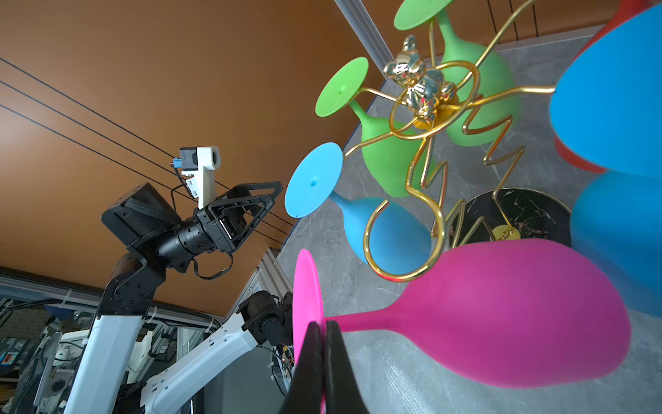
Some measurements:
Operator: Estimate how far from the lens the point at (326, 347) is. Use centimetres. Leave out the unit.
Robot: 7.7
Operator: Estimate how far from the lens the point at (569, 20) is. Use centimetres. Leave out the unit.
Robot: 43.6
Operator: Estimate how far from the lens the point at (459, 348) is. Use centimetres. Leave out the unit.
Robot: 10.7
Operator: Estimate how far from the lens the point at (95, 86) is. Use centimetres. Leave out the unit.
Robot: 49.1
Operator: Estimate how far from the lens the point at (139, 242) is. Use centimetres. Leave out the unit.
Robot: 33.3
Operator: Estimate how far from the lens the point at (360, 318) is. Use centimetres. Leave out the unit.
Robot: 11.7
